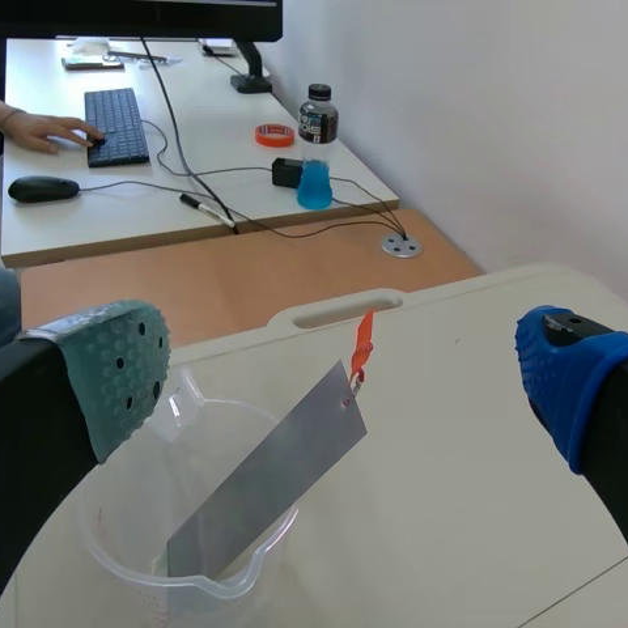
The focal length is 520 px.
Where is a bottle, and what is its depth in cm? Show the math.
Pixel: (314, 164)
Endpoints: (314, 209), (321, 84)
Span in the image = sqrt((321 - 314)^2 + (209 - 84)^2) = 125 px
Actual span: about 22.3 cm
Distance from the camera = focal length * actual span / span in the image = 520 * 22.3 / 125 = 92.8 cm
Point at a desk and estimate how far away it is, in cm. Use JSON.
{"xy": [160, 196], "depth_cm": 94.7}
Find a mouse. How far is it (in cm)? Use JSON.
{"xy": [41, 190], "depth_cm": 87.6}
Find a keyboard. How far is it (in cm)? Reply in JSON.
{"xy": [118, 126], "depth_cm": 111.5}
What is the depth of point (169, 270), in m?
0.81
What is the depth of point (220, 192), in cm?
98.0
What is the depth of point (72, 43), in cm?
151.1
